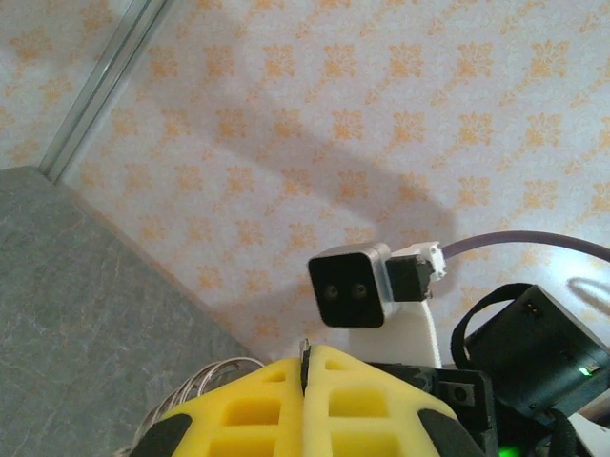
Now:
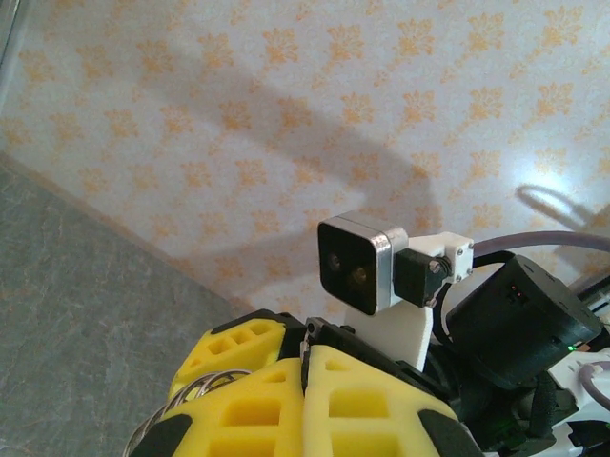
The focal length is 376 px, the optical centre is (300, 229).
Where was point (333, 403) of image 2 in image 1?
on the gripper
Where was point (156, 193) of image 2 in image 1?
[208, 245]
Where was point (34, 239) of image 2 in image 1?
[93, 277]
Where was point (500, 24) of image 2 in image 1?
[558, 124]
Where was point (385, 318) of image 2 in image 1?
moved
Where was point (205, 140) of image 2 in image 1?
[263, 201]
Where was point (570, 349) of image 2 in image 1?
moved
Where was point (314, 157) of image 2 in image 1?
[366, 228]
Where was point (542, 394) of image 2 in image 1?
moved
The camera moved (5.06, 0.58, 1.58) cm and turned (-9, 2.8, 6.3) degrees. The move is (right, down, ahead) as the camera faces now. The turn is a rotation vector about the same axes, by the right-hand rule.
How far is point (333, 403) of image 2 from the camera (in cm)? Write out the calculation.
Same point in image 1: it moves with the camera, so can't triangulate
Estimated depth ≈ 7.0 cm
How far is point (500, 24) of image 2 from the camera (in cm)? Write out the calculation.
Same point in image 1: (558, 124)
Lens distortion: small
With the camera's turn undone = (558, 124) rotated by (9, -2.8, -6.3) degrees = (531, 33)
Parallax in x = 531 - 500 = 31 px
Pixels from centre = 531 - 300 = 231 px
Depth = (focal length × move right - pixels from centre × move ahead) / parallax = (376 × 5.06 - 231 × 1.58) / 31 = (1902.56 - 364.98) / 31 = 1537.58 / 31 = 49.6 cm
